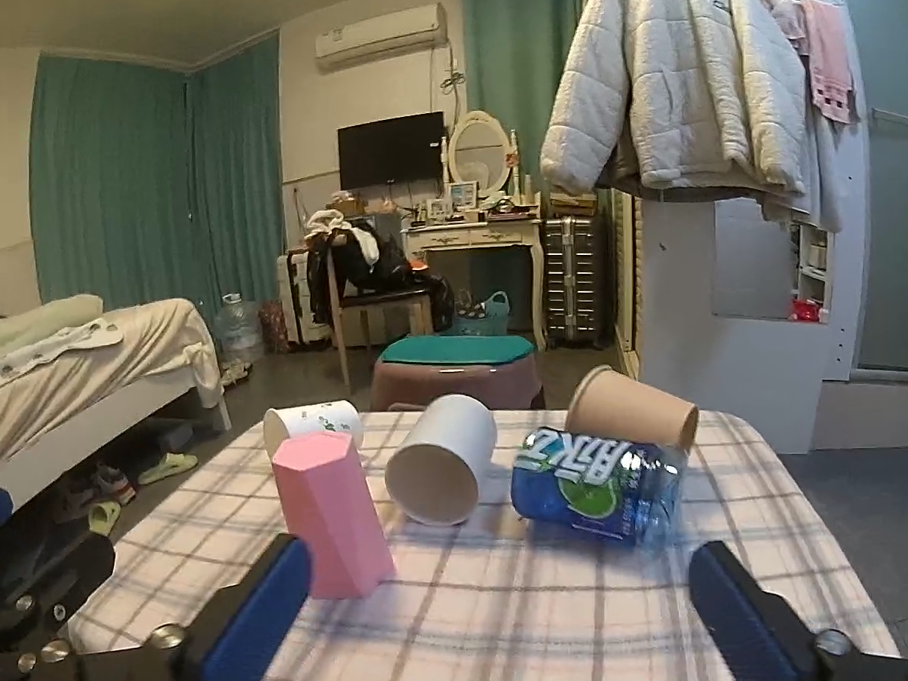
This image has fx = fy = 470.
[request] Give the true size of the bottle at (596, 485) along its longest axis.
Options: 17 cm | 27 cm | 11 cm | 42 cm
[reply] 11 cm
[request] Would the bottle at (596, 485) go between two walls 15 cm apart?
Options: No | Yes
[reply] Yes
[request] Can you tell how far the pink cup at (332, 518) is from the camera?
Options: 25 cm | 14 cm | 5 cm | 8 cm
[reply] 25 cm
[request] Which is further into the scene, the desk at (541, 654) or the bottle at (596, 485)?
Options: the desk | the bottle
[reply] the bottle
